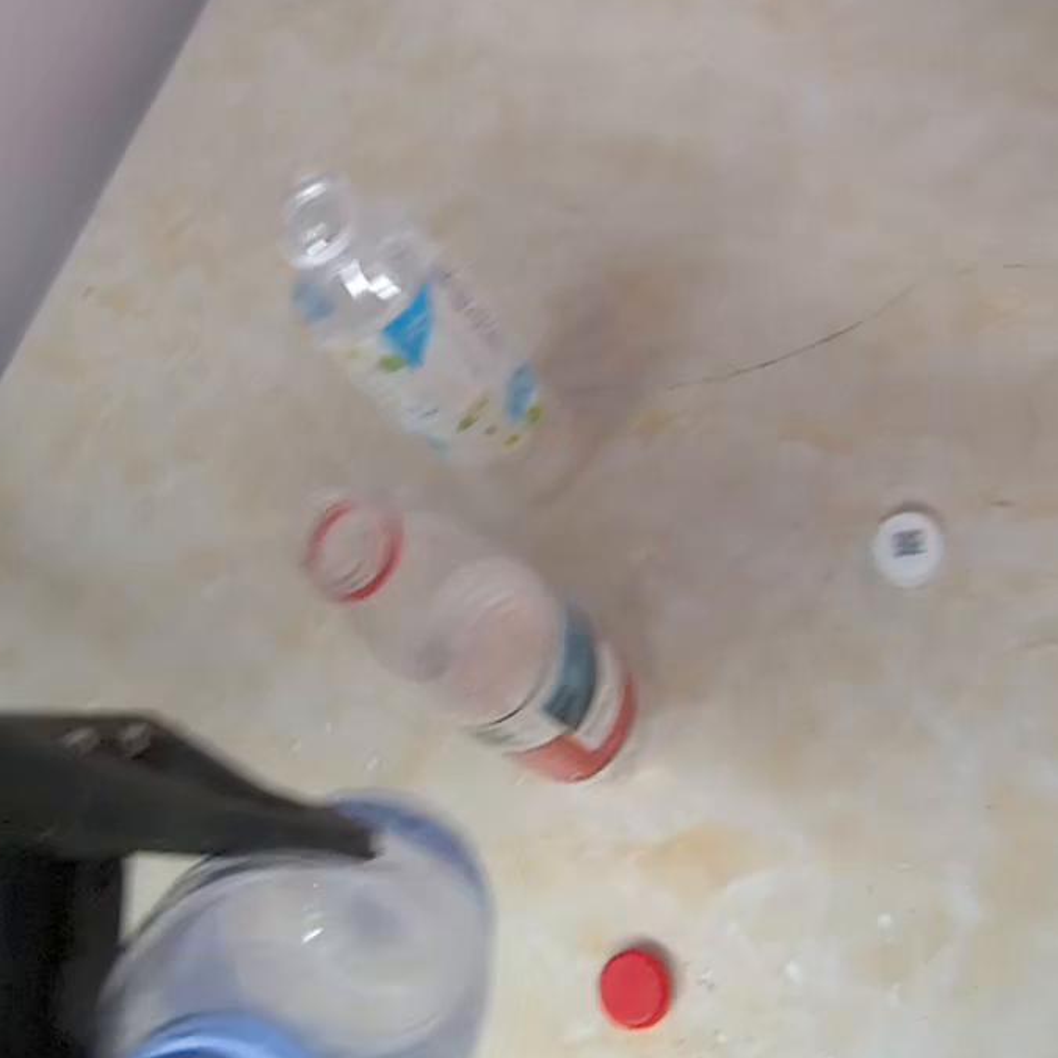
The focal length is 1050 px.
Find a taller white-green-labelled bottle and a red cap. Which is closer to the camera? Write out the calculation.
Taller white-green-labelled bottle: at (381, 297), depth ≈ 39.6 cm
Red cap: at (632, 981), depth ≈ 46.2 cm
Depths: 39.6 < 46.2
Closer to the camera: taller white-green-labelled bottle
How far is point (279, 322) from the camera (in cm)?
64.9
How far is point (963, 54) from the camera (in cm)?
53.6
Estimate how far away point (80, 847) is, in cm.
20.9
